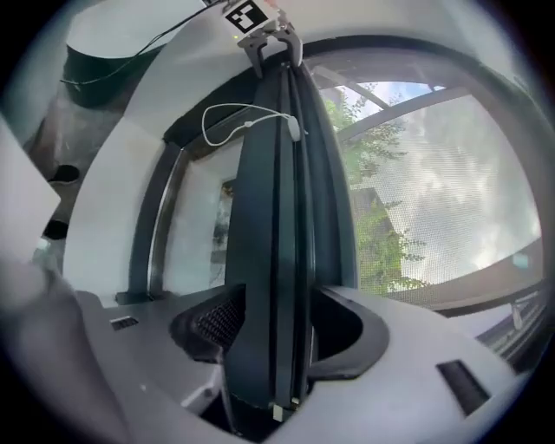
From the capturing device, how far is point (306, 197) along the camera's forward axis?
0.107 meters

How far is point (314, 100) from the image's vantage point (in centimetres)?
12.9

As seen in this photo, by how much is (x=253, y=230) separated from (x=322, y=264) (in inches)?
2.86

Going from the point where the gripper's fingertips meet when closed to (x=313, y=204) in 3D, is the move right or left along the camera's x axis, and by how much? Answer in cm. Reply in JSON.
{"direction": "right", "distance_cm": 3.9}

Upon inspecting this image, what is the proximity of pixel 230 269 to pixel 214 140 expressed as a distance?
624 millimetres

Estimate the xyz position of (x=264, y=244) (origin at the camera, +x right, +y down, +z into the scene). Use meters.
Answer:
(-0.010, 0.023, 0.125)

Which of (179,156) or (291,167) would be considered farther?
(179,156)

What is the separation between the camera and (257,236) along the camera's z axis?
131mm

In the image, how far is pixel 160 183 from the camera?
1.579ft

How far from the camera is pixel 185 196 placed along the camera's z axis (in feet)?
1.743

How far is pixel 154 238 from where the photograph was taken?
1.432 ft

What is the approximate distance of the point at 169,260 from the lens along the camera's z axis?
45.3 cm

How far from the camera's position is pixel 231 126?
1.510ft

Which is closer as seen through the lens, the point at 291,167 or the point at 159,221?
the point at 291,167

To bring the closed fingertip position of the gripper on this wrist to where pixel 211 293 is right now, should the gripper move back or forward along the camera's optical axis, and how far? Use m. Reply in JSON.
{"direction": "back", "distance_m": 0.041}

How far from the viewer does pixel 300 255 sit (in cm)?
9.9

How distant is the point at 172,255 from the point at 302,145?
1.988 feet

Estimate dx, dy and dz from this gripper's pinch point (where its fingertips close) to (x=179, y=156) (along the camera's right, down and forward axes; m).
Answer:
(-0.488, -0.387, 0.453)

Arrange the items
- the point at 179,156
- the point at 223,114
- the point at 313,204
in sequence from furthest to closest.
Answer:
1. the point at 179,156
2. the point at 223,114
3. the point at 313,204

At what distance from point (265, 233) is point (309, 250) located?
4.8 cm

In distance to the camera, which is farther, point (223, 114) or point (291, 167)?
point (223, 114)

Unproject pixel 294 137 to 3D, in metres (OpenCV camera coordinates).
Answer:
(0.020, -0.086, 0.122)

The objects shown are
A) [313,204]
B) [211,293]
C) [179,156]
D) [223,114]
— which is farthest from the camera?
[179,156]

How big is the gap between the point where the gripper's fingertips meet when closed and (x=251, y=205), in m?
0.073

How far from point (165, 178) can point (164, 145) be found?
0.189 m

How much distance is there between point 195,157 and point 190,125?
202 mm

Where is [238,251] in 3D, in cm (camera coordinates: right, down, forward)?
(-3.9, 3.3, 13.3)
